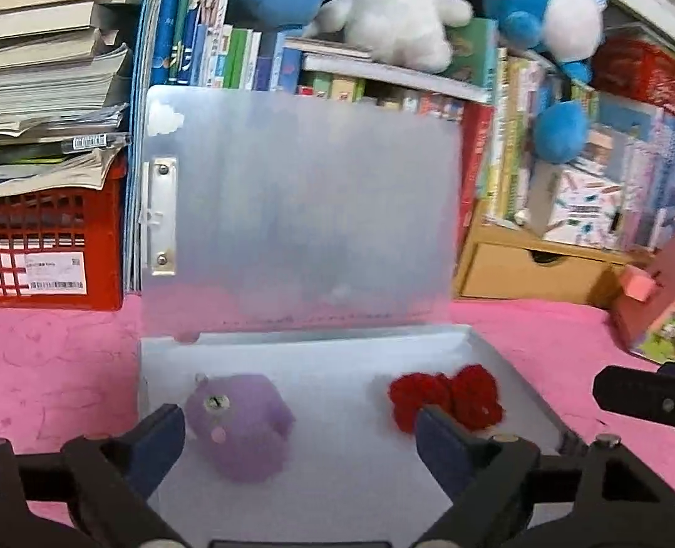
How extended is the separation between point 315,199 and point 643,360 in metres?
0.475

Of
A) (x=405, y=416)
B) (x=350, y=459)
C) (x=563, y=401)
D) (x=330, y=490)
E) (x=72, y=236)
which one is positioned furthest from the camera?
(x=563, y=401)

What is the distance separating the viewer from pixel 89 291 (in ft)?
1.282

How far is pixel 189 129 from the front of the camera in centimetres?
36.2

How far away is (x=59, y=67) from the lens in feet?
0.990

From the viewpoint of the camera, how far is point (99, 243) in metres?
0.373

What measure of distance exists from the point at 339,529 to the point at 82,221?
12.63 inches

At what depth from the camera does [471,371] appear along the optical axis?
342 mm

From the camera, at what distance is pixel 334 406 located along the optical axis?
341 millimetres

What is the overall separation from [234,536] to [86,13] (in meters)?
0.374

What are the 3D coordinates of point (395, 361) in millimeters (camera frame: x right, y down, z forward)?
(51, 76, 402)

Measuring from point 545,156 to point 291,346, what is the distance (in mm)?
397

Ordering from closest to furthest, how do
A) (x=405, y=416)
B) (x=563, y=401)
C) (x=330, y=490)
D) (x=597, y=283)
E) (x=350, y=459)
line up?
1. (x=330, y=490)
2. (x=350, y=459)
3. (x=405, y=416)
4. (x=563, y=401)
5. (x=597, y=283)

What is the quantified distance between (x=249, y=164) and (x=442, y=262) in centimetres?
22.6

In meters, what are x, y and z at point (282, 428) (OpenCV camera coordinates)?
(-0.035, 0.100, 0.290)

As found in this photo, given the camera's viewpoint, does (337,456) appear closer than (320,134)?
Yes

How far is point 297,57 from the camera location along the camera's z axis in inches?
15.98

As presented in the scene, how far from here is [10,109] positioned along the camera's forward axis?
29.0 cm

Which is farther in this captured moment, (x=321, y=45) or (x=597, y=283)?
(x=597, y=283)

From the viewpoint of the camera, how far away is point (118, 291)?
399 millimetres

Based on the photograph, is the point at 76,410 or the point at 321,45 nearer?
the point at 76,410

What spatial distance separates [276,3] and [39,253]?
0.324 m

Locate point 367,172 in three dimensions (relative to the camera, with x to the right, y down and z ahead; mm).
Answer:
(30, -98, 441)
